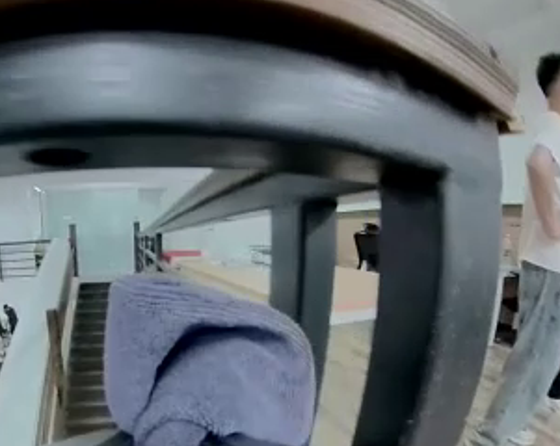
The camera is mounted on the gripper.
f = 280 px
Operator: Tell me the distance between the camera and the spot at pixel (x=62, y=361). Use m. Leave out the unit.
Robot: 3.01
Operator: What's the camera's distance to the spot at pixel (x=17, y=259) in m? Leave out the unit.
Robot: 4.36
Operator: Given the spot at pixel (x=88, y=380) and the spot at pixel (x=80, y=335), return the one farther from the camera.
Robot: spot at pixel (x=80, y=335)
Operator: how far away is the spot at pixel (x=23, y=374) from the camera in this shot
Use m. Leave out the unit.
Robot: 1.86
Operator: I'm wondering how far the spot at pixel (x=80, y=335) is from the spot at pixel (x=51, y=329). Use m. Leave out the unit.
Robot: 1.00
